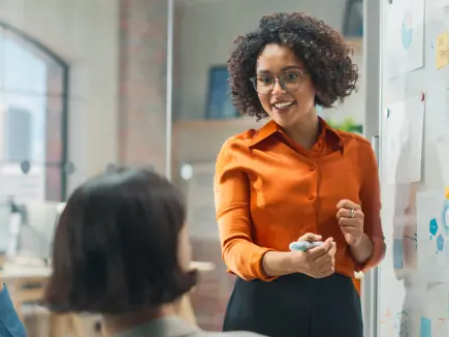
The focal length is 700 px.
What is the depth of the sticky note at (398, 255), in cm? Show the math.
Opposite edges: (397, 238), (398, 269)
Physical span: about 8.2 cm
Span in pixels = sqrt((398 - 397)^2 + (269 - 238)^2) = 31 px
Depth = focal length * physical span / span in pixels = 700 * 8.2 / 31 = 185.2 cm
